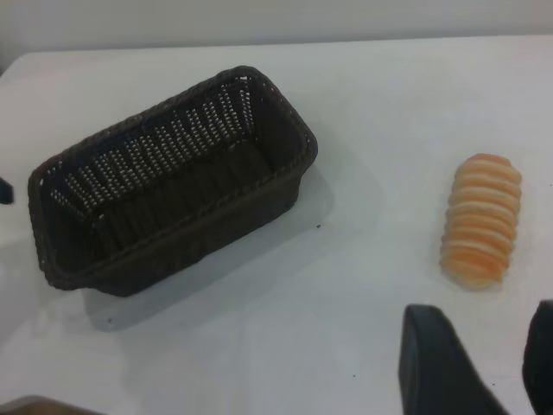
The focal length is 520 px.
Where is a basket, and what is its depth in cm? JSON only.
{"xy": [164, 188], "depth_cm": 64.5}
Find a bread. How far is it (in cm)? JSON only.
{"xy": [485, 199], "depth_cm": 49.7}
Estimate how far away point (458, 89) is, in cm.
65.2
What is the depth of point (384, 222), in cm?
56.3
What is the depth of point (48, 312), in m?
0.60
